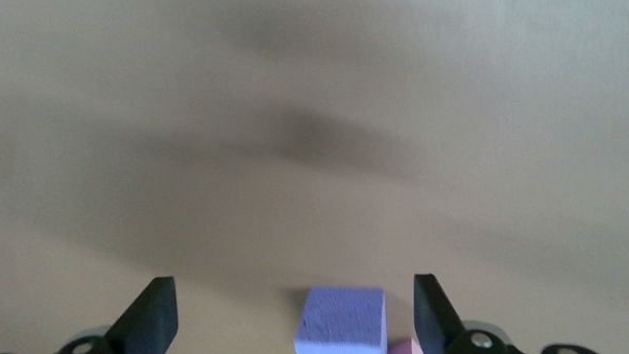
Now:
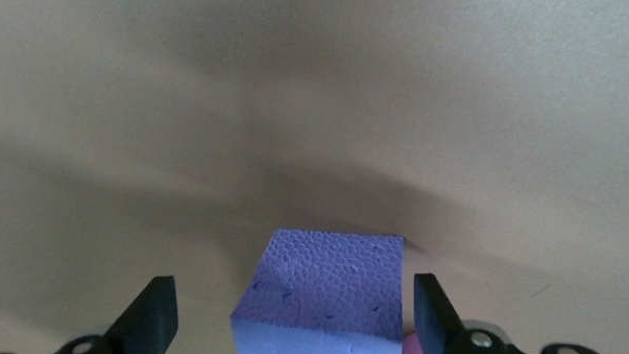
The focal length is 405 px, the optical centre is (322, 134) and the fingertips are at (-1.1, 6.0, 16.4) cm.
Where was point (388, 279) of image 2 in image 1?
[376, 315]
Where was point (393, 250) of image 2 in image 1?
[378, 299]
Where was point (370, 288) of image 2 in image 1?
[366, 320]
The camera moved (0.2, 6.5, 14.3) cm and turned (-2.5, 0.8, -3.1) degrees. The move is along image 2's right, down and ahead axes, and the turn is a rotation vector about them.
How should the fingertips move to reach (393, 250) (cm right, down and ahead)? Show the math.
In image 1: (378, 299)
Lens distortion: small
With the camera's turn undone = (378, 299) rotated by (2.5, -0.8, 3.1) degrees = (363, 281)
Shift in y = 281 − 250 = 31 px
Pixels from centre = 281 − 134 = 147 px
Depth = (focal length × move down − pixels from centre × move ahead) / shift = (405 × 6.5 − 147 × 14.3) / 31 = (2632.5 − 2102.1) / 31 = 530.4 / 31 = 17.1 cm
Right of the camera = (x − centre x) × depth / focal length = (393 − 322) × 17.1 / 405 = 3.0 cm
Down from the camera = (y − centre y) × depth / focal length = (250 − 134) × 17.1 / 405 = 4.9 cm
Offset = (right, down, depth) − fingertips = (3.0, 4.9, 17.1) − (-1.1, 6.0, 16.4) = (4.1, -1.1, 0.7) cm
If I closed now, would that point be between the fingertips? maybe
